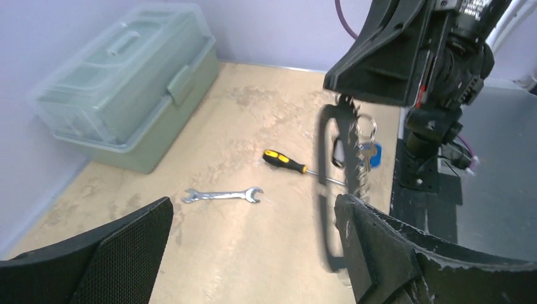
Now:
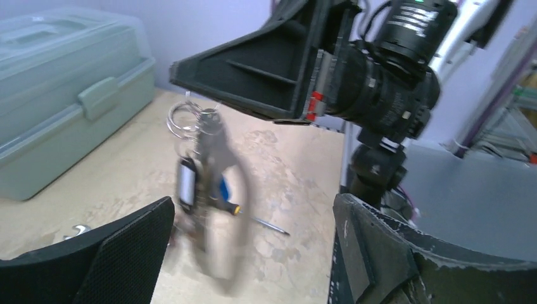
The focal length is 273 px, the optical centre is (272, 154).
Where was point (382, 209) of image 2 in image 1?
[439, 160]
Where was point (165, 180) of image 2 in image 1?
[242, 147]
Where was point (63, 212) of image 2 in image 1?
[175, 180]
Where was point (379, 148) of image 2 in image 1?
[436, 106]
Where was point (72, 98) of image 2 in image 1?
[163, 90]
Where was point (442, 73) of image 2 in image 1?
[505, 25]
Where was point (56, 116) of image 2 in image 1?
[156, 108]
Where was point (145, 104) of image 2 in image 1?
[213, 80]
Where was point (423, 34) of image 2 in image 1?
moved
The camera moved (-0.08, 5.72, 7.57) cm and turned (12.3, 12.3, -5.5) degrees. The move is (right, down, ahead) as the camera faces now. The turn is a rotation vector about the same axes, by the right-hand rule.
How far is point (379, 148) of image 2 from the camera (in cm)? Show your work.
Same point in image 1: (436, 106)
Lens distortion: small
Without the rotation = (436, 106) rotated by (-12.3, -12.3, 5.5) degrees = (364, 179)
Parallax in y = 179 - 148 = 31 px
Pixels from centre = 179 - 154 = 25 px
Depth = (focal length * move down - pixels from centre * move ahead) / parallax = (273 * 5.72 - 25 * 7.57) / 31 = (1561.56 - 189.25) / 31 = 1372.31 / 31 = 44.3 cm
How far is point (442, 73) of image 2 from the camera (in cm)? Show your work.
Same point in image 1: (505, 25)
Lens distortion: small
Without the rotation = (505, 25) rotated by (-12.3, -12.3, 5.5) degrees = (415, 119)
Parallax in y = 119 - 73 = 46 px
Pixels from centre = 119 - 154 = -35 px
Depth = (focal length * move down - pixels from centre * move ahead) / parallax = (273 * 5.72 - (-35) * 7.57) / 46 = (1561.56 - (-264.95)) / 46 = 1826.51 / 46 = 39.7 cm
